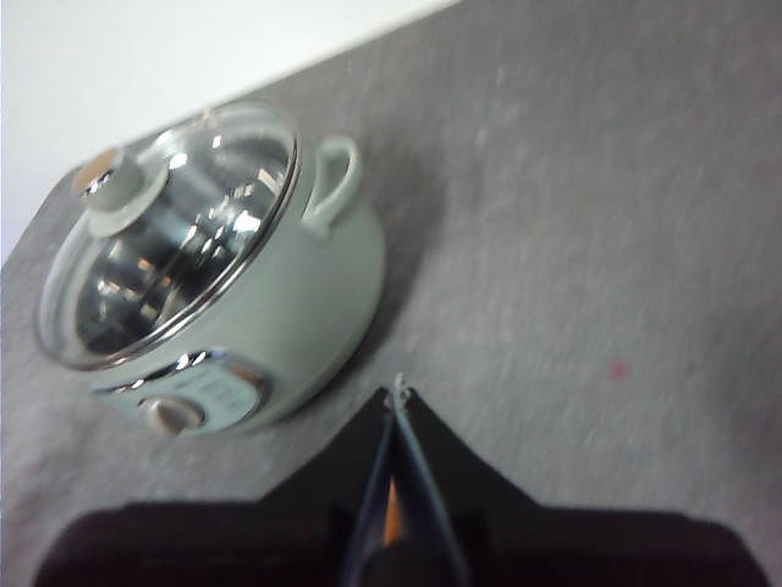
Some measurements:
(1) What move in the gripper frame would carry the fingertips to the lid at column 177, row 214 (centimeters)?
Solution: left 17.6 centimeters, down 2.9 centimeters, forward 31.7 centimeters
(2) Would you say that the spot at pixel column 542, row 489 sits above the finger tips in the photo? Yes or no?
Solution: no
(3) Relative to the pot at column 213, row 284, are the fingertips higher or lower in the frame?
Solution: lower
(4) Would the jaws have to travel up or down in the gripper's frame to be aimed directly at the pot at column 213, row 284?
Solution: down
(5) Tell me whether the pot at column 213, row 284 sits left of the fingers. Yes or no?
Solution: yes
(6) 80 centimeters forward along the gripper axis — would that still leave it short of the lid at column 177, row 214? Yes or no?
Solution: no
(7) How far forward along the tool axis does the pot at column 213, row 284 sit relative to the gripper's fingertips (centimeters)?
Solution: ~18.6 centimeters
